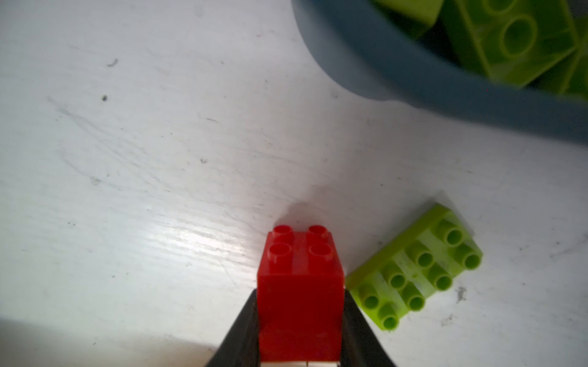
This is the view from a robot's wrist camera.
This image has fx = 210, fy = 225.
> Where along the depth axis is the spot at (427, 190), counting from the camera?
4.1 inches
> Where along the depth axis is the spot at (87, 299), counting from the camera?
4.5 inches
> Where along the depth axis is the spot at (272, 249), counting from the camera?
3.3 inches
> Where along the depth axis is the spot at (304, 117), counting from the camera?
3.7 inches
